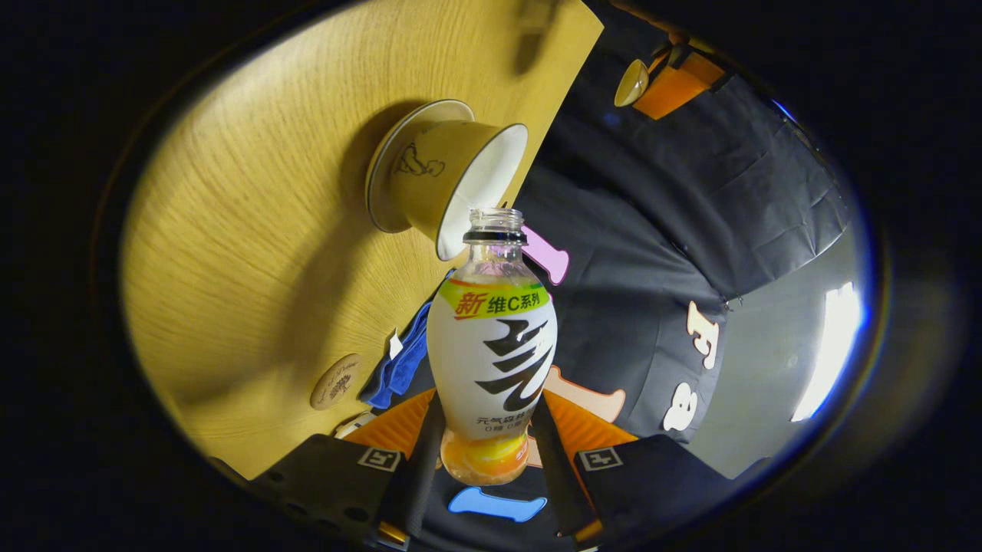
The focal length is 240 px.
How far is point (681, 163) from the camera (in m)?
0.662
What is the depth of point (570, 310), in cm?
66.4
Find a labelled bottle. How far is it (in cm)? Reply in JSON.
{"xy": [492, 313], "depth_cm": 7.9}
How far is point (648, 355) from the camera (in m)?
0.653
